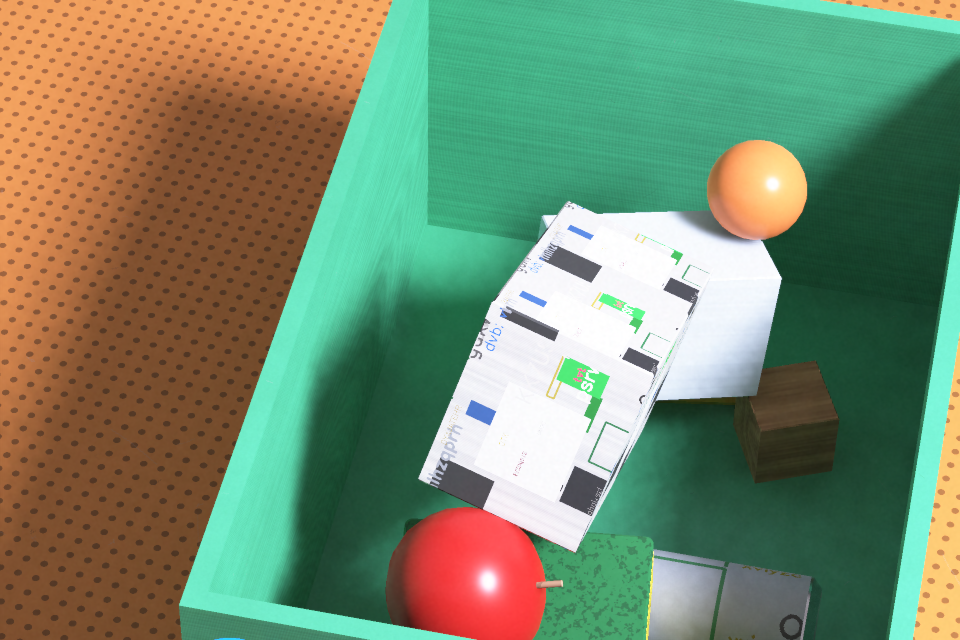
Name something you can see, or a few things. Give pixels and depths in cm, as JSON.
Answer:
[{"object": "cube", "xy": [787, 424], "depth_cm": 139.9}, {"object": "ball", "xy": [756, 189], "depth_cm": 136.2}]

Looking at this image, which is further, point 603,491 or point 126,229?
point 126,229

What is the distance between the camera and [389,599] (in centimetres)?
122.8

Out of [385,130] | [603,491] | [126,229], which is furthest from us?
[126,229]

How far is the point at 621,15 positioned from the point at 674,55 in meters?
0.031

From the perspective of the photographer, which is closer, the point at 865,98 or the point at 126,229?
the point at 865,98

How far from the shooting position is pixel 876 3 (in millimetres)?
1649

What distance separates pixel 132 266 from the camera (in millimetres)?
1513

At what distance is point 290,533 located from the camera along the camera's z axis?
4.292 feet

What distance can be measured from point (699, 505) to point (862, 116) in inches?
7.33

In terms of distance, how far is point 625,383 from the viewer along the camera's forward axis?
120.3 centimetres

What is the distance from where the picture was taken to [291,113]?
158.6 centimetres

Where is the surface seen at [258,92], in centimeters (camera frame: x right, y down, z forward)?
(-11.0, -11.3, 159.6)

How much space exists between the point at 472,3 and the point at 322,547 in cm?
24.9

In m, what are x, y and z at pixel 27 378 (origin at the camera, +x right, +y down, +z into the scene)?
(-0.205, 0.027, 1.463)

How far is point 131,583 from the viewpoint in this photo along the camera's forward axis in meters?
1.383

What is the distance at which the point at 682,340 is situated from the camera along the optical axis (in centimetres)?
133.0

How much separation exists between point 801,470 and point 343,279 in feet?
0.764
